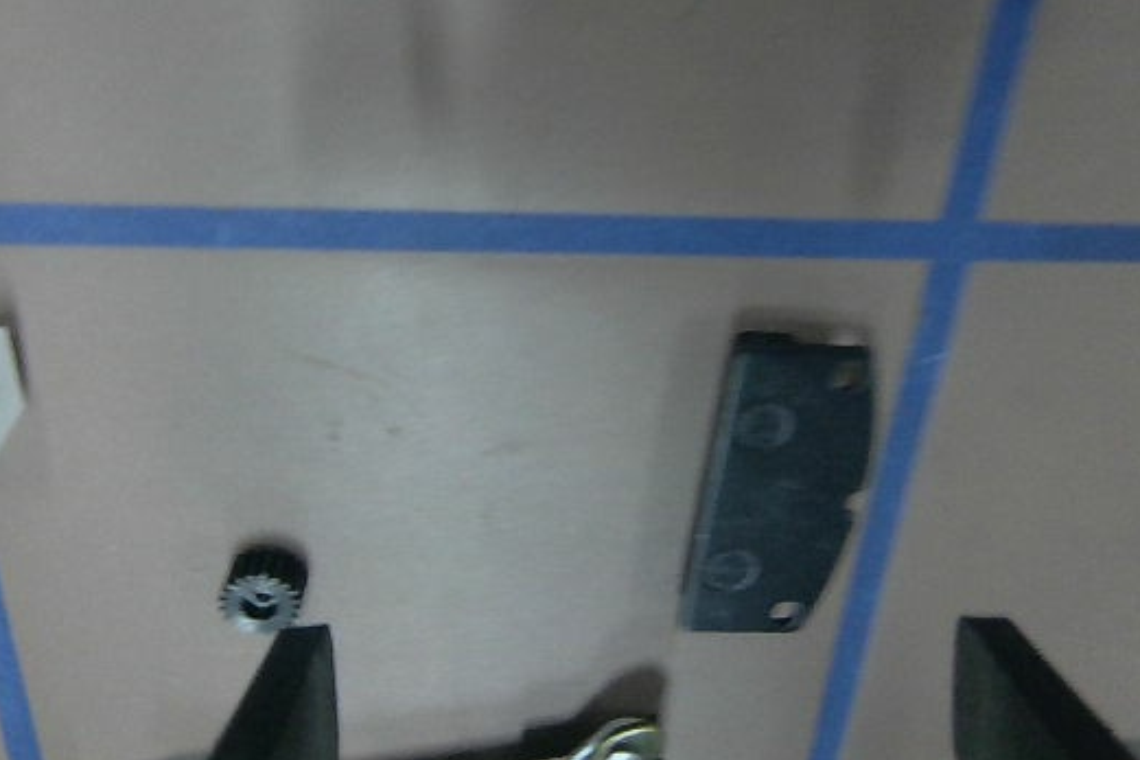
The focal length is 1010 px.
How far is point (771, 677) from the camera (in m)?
0.299
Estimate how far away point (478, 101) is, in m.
0.219
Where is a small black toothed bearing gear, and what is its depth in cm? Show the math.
Pixel: (263, 588)
Edges: (252, 631), (273, 548)
Size in pixels = sqrt((273 - 252)^2 + (631 - 548)^2) = 86 px
Actual size ≈ 2.2 cm
Distance = focal length * actual size / size in pixels = 1010 * 2.2 / 86 = 25.8 cm
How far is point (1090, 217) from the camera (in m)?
0.239
